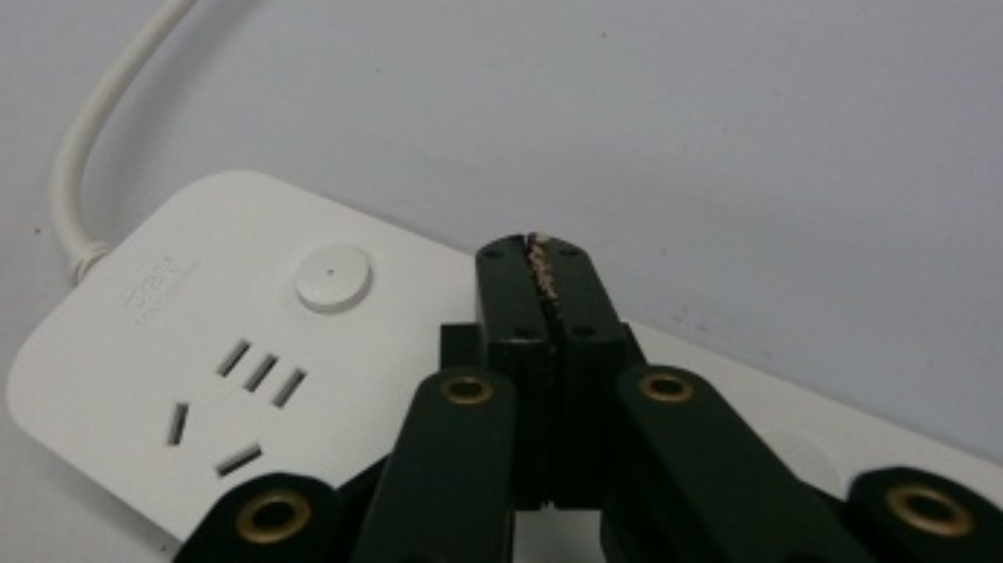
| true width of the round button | 1.4 cm. |
